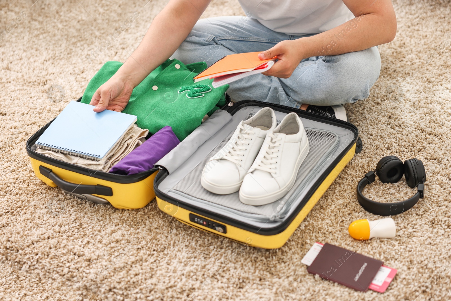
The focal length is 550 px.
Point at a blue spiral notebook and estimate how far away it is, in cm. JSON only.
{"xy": [84, 131], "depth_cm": 134.6}
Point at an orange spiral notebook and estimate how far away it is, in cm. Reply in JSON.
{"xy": [235, 67], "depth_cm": 125.8}
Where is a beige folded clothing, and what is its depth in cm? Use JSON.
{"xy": [111, 156], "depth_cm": 131.4}
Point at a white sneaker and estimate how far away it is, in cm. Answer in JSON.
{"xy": [276, 163], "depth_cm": 123.6}
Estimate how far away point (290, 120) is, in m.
1.328
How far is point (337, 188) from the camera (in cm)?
133.9
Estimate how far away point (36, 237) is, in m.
1.257
